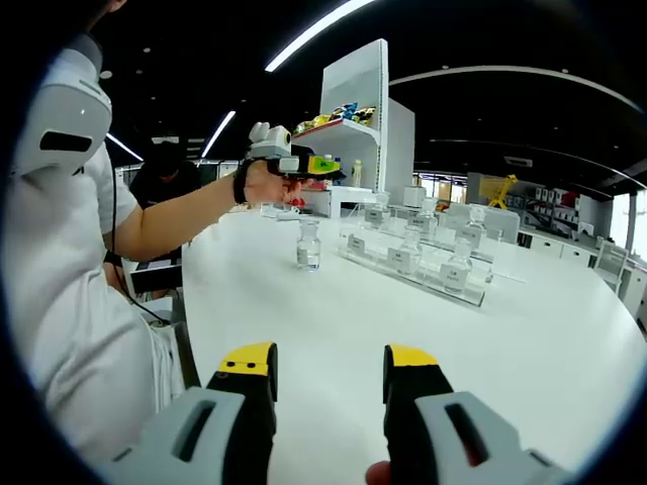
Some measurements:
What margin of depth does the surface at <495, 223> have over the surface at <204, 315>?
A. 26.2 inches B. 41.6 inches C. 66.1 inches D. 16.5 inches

A

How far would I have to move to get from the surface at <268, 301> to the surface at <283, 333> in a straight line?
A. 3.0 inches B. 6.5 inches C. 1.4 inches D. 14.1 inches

A

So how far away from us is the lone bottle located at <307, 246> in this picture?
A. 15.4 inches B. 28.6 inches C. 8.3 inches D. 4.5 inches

A

